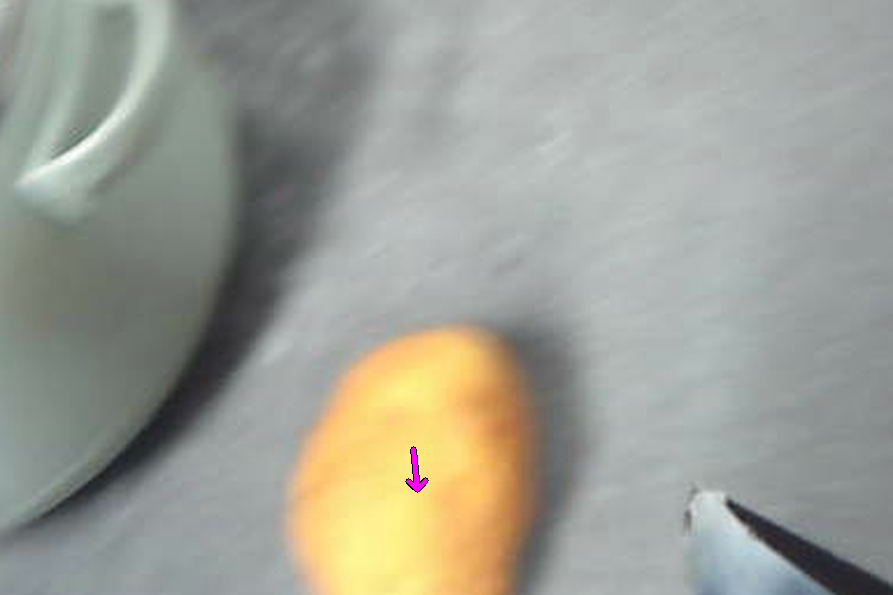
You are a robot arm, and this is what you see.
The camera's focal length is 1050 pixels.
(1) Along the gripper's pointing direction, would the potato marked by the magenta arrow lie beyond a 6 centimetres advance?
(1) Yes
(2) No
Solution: 1
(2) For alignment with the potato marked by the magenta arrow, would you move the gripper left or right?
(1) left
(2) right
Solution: 2
